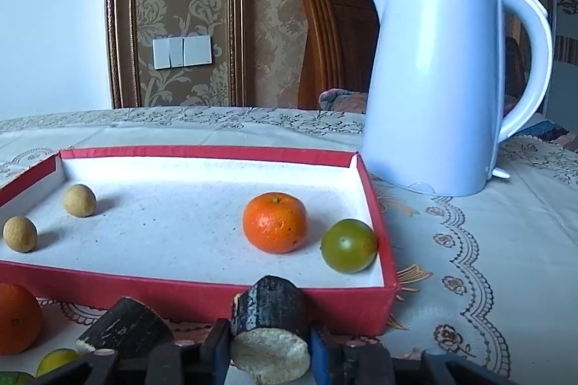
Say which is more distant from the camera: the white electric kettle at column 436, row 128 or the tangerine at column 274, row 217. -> The farther one is the white electric kettle.
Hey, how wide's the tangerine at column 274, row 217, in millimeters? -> I'd estimate 42 mm.
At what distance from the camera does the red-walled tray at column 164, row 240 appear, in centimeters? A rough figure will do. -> Roughly 26 cm.
